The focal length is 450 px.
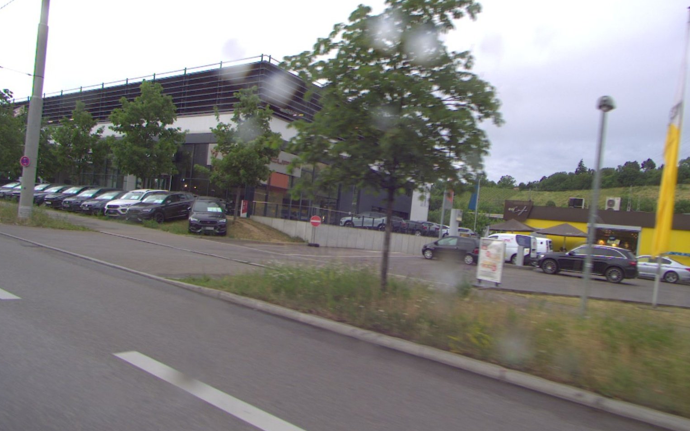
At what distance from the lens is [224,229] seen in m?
22.5

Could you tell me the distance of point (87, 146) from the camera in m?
36.3

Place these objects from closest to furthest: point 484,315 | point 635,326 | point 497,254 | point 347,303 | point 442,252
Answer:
point 635,326 < point 484,315 < point 347,303 < point 497,254 < point 442,252

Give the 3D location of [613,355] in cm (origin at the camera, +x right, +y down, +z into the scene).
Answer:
(361, 181, 573)

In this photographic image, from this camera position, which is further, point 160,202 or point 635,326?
point 160,202

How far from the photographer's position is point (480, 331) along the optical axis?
6475 mm

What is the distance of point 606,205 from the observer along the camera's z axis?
3383 centimetres

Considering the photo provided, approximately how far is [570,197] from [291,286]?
3319cm

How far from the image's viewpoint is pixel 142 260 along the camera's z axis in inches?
495

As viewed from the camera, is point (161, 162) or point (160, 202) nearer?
point (160, 202)

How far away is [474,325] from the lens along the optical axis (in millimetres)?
6809

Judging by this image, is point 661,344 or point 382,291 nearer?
point 661,344

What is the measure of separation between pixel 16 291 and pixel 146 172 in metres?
25.9

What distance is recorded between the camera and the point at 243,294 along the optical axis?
8708 mm

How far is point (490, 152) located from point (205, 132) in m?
36.2

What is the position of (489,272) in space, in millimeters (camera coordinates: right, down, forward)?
(4463, 1692, 13475)

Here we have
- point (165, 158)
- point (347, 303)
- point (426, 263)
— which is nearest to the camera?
point (347, 303)

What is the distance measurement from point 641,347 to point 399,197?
17.0 ft

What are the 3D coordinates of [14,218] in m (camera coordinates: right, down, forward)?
(-13.80, 0.13, 19.40)

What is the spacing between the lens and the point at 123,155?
102 feet

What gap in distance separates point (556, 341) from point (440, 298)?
6.72 ft

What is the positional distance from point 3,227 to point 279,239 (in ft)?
38.4

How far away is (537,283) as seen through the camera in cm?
1659
